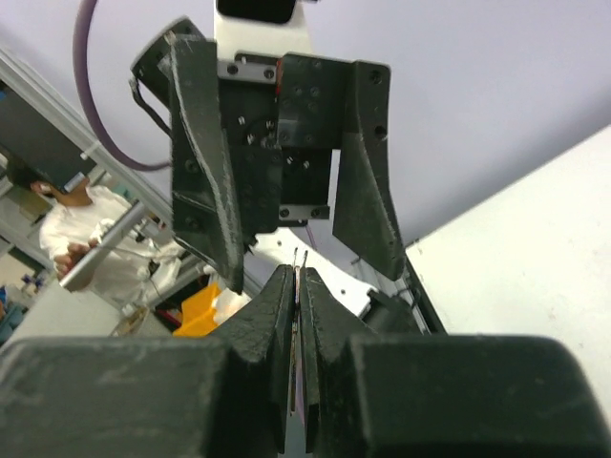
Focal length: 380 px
point 180,200/point 426,324 closer to camera = point 180,200
est. distance point 128,426 to point 426,324 = 67.6 centimeters
point 180,200 → point 347,197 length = 8.8 centimeters
point 441,179 z distance from camera = 76.4 centimeters
point 128,426 z distance from camera = 2.9 centimeters
closer one (point 347,197, point 561,325) = point 347,197
point 444,155 z-depth = 73.6 centimeters
